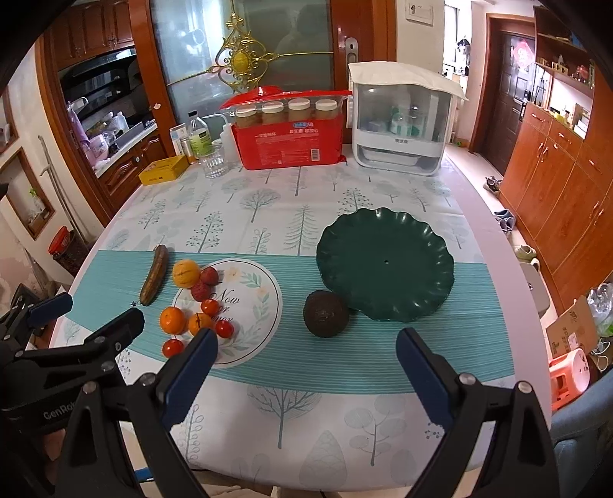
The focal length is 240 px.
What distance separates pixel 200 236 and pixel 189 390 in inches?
17.60

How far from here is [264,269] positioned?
40.5 cm

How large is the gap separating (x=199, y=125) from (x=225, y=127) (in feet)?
0.373

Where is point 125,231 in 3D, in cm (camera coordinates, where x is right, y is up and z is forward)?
(-52.3, 9.2, 51.9)

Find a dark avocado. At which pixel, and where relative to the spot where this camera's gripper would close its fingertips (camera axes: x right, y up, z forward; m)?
(326, 313), offset (0.023, -0.026, 0.161)

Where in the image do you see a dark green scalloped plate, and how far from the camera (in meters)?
[385,264], 0.380 meters

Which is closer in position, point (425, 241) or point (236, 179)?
point (425, 241)

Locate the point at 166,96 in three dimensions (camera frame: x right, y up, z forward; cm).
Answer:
(-51.7, 61.4, 57.5)

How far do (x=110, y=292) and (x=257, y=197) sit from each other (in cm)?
42.3

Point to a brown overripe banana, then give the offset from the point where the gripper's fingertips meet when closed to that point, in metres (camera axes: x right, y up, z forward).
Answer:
(154, 274), offset (-0.290, 0.016, 0.246)

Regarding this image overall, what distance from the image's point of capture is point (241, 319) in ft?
1.137

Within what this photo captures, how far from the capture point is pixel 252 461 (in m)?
0.213

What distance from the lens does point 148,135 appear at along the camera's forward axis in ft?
4.460

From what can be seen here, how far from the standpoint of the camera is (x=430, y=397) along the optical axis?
7.4 centimetres

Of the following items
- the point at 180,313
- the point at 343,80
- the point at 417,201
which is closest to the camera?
the point at 180,313

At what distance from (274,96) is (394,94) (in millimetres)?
292

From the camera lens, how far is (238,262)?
0.419 m

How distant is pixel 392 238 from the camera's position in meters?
0.416

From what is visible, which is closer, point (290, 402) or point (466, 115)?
point (290, 402)

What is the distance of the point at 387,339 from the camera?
0.309 m
